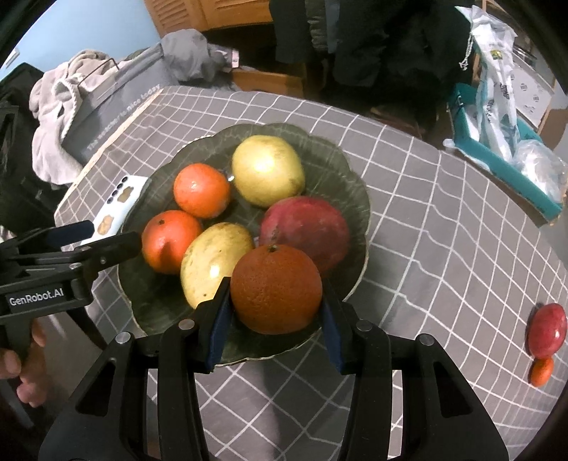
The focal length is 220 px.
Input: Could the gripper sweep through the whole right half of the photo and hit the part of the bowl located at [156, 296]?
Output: no
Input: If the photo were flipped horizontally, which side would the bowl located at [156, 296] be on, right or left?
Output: right
